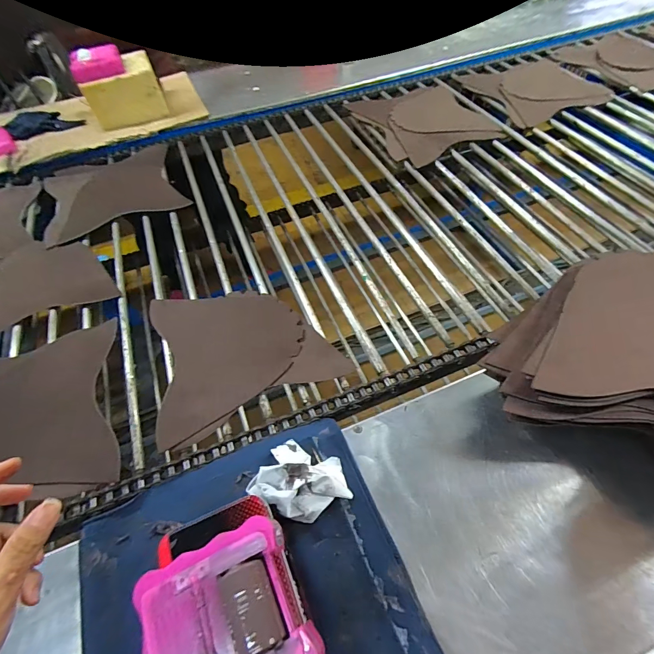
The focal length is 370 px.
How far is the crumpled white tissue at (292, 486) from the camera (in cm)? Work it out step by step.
Edges: (271, 448), (352, 499)
Real size ≈ 10.6 cm
Size in the image = √((352 - 271)² + (499 - 448)²) = 96 px
Distance from the camera = focal length · real size / size in the image = 370 · 10.6 / 96 = 40.9 cm
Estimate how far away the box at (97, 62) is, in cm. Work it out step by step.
Edges: (69, 69), (121, 57)
Real size ≈ 12.5 cm
Size in the image = √((121 - 69)² + (69 - 57)²) = 53 px
Distance from the camera = focal length · real size / size in the image = 370 · 12.5 / 53 = 87.3 cm
